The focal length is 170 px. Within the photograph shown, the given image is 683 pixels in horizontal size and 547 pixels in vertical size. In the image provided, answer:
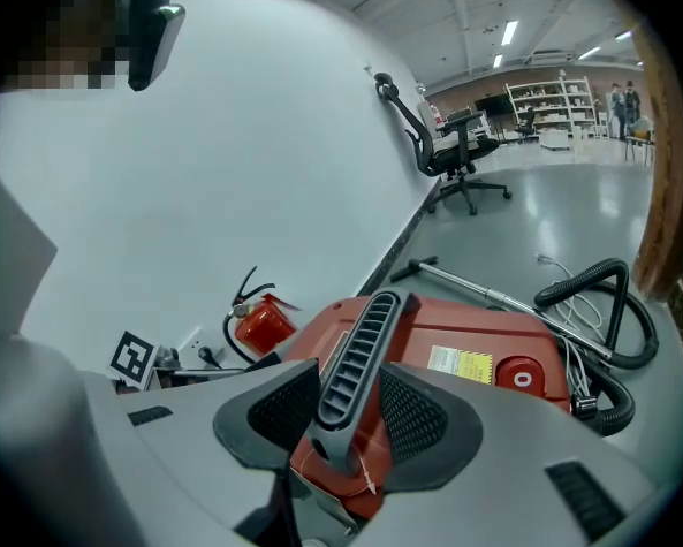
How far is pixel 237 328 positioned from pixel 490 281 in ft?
2.874

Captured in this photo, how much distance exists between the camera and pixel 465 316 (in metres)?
0.126

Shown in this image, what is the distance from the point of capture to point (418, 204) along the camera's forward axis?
1283 mm

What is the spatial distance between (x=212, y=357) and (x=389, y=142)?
145.5cm

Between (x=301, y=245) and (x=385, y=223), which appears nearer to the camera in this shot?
(x=301, y=245)

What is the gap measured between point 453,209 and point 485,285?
0.884m

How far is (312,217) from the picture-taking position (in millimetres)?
621

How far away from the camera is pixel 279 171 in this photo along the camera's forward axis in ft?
1.715

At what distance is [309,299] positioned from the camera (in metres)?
0.617

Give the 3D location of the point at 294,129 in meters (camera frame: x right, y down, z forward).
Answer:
(-0.183, -0.549, 0.543)

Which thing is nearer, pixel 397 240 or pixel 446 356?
pixel 446 356

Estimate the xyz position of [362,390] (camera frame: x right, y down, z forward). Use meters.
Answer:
(0.012, 0.070, 0.091)

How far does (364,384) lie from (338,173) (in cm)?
78.9

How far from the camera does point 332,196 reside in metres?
0.681

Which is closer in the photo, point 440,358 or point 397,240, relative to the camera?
point 440,358

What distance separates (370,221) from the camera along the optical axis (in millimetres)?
851

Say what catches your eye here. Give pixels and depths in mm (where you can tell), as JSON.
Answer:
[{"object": "black hose", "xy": [619, 298]}, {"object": "metal wand", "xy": [496, 296], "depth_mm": 435}, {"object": "red vacuum cleaner", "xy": [483, 336], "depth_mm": 106}, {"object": "grey ribbed handle", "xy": [363, 354], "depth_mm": 104}]

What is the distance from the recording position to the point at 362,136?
80.9 centimetres
